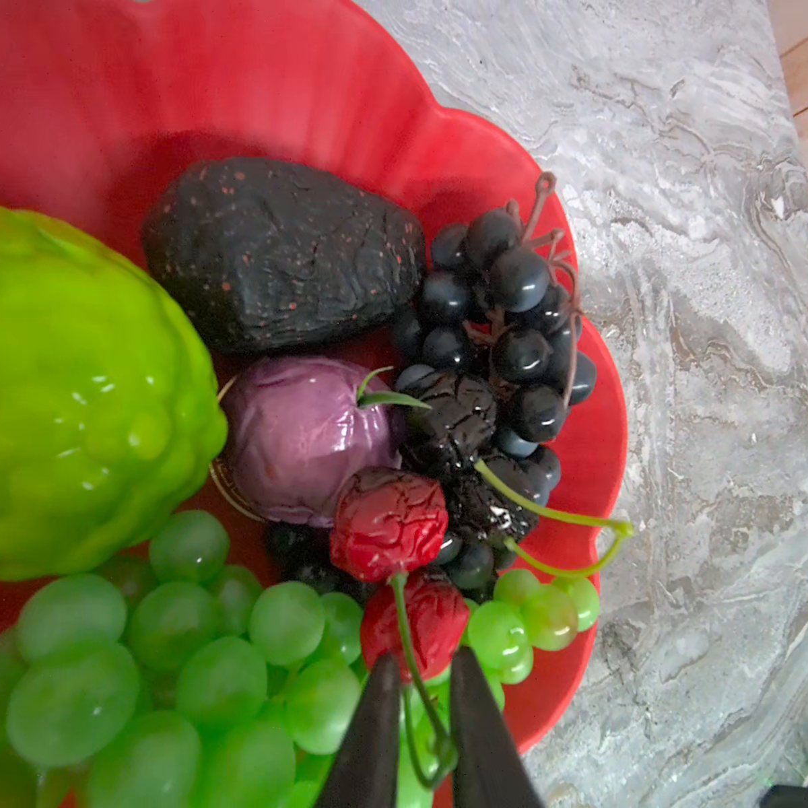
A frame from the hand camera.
1. what in-plane offset gets the end effector aligned with the red fruit bowl at [1, 85] in the wrist cam view
(in mm)
left by 95 mm and up by 105 mm
2. fingertips to the red fruit bowl at [1, 85], forward component along the approach axis only? (in mm)
64 mm
